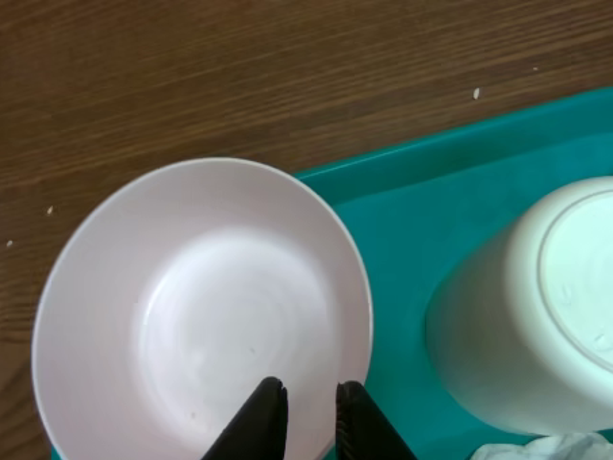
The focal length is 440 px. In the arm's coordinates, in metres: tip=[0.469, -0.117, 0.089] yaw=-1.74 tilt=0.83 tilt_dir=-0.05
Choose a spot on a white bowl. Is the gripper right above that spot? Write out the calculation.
White bowl: pixel (207, 296)
Spot straight below the gripper: (333, 405)
Error right in the image ≈ -0.054 m
Error up in the image ≈ 0.044 m
Image right, in the arm's axes = (cos(yaw), sin(yaw)) = (cos(-1.74), sin(-1.74)) = (-0.168, -0.986)
Image up, in the arm's axes = (-sin(yaw), cos(yaw)) = (0.986, -0.168)
Move = error right × image right + error up × image up = -0.054 × (-0.168, -0.986) + 0.044 × (0.986, -0.168) = (0.052, 0.046) m
Goal = tip + move = (0.469, -0.117) + (0.052, 0.046) = (0.521, -0.071) m
Distance to move = √(0.052² + 0.046²) = 0.069 m
Lined up (within 0.02 m)? 0.069 ≥ 0.02, so no
